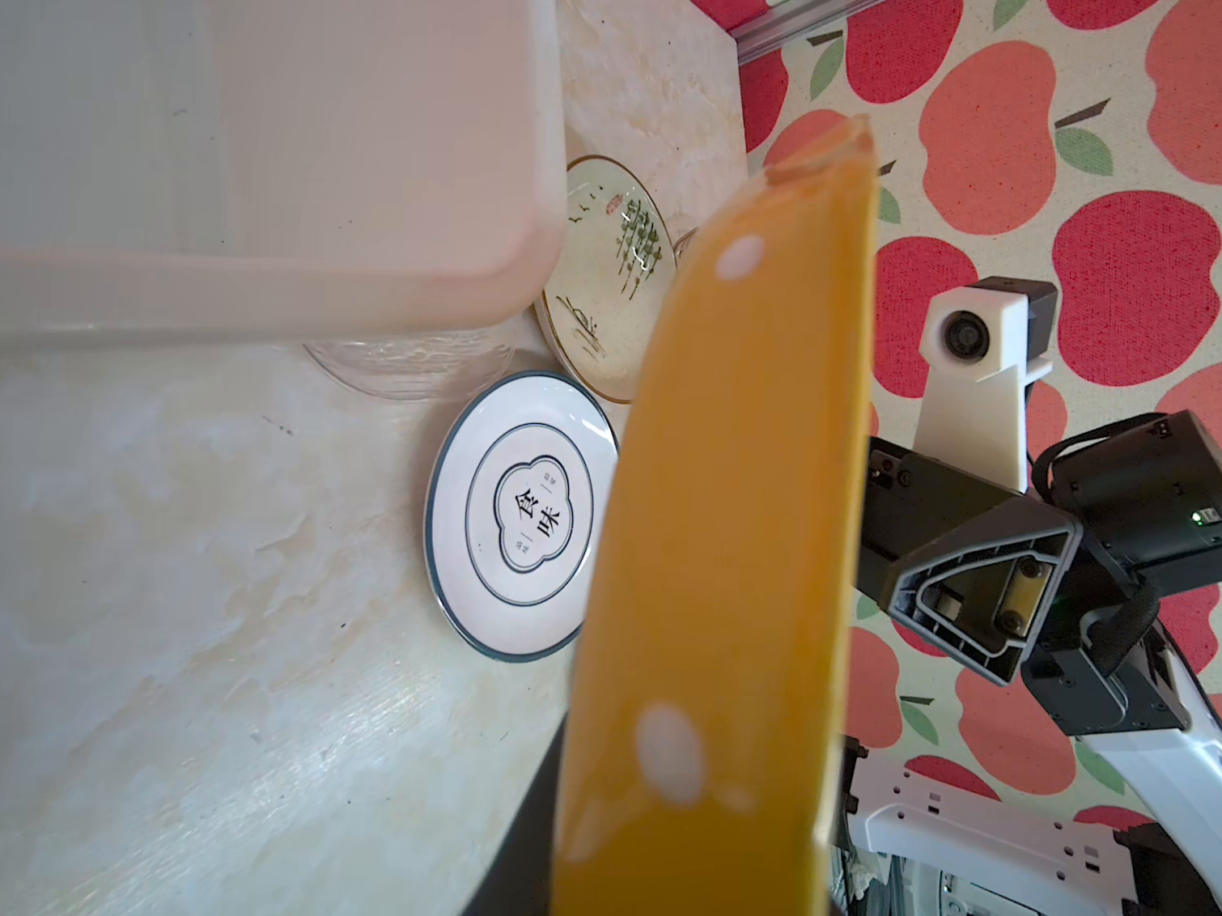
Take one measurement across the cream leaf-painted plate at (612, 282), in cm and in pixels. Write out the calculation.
Physical size ≈ 16.9 cm
Edges: (582, 382), (633, 174)
Apparent size = √((633 - 582)² + (382 - 174)²) = 214 px
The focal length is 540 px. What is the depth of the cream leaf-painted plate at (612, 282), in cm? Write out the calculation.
Distance from the camera = focal length × physical size / apparent size = 540 × 16.9 / 214 = 42.6 cm
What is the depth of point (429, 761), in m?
0.32
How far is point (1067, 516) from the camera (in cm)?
20.3
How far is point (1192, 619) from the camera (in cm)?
59.3
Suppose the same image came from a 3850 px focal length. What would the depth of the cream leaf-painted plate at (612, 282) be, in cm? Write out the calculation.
Distance from the camera = focal length × physical size / apparent size = 3850 × 16.9 / 214 = 304.0 cm
